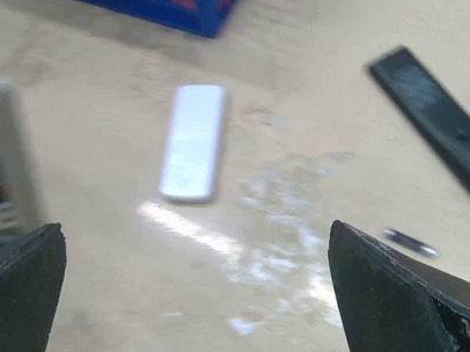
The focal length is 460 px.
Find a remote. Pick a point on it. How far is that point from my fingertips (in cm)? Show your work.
Where the fingertips would meet: at (194, 233), depth: about 14.9 cm
Remote: at (196, 127), depth: about 48.4 cm
Forward = object depth - fingertip depth = 48.4 - 14.9 = 33.5 cm
Right of the fingertips: about -0.2 cm
Down from the fingertips: about -7.1 cm
Total distance = sqrt(forward^2 + right^2 + down^2) = sqrt(33.5^2 + (-0.2)^2 + (-7.1)^2) = 34.2 cm
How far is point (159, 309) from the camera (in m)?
0.44
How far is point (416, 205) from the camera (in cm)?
41.8
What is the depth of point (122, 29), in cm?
58.3
